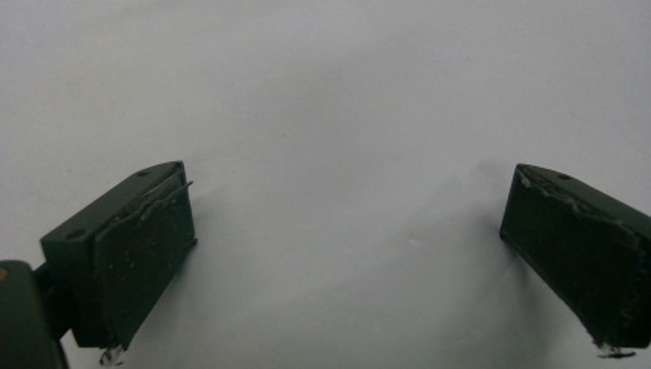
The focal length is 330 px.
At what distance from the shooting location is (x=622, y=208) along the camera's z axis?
61 millimetres

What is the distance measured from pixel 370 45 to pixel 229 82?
5.5cm

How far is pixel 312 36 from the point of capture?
0.13m

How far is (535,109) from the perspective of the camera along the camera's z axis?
4.58 inches

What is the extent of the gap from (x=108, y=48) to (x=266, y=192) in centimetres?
8.6

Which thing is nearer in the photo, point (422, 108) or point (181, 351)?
point (181, 351)

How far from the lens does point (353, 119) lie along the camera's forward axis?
0.371 ft

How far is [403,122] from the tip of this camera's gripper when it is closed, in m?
0.03

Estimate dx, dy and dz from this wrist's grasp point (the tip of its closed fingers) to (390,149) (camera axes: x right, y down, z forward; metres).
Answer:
(0.011, -0.013, -0.003)

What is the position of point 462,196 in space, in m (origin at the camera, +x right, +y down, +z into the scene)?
(0.042, 0.003, 0.102)

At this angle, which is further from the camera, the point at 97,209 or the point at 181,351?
the point at 181,351

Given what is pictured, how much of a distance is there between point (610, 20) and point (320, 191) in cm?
14.1

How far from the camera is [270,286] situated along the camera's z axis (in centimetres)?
9.0

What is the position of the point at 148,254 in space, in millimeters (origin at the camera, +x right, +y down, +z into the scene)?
(-37, 15, 70)

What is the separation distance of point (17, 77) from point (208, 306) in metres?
0.11

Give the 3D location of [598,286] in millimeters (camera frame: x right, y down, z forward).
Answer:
(49, 18, 60)

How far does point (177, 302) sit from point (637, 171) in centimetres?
14.6

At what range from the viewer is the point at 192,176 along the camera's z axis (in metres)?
0.10

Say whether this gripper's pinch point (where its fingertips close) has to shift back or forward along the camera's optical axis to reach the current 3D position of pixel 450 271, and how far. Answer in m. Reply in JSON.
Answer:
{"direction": "back", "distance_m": 0.019}

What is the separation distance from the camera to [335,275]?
92 millimetres

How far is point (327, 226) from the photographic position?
0.320ft

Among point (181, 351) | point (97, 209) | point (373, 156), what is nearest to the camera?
point (97, 209)

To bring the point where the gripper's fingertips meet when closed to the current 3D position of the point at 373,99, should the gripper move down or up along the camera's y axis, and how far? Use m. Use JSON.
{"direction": "up", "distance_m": 0.032}

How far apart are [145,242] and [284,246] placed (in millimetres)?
37

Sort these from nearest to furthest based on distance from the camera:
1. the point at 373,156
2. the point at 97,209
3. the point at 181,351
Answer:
the point at 97,209
the point at 181,351
the point at 373,156

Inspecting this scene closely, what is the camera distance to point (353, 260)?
94mm

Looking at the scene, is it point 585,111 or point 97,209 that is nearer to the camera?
point 97,209
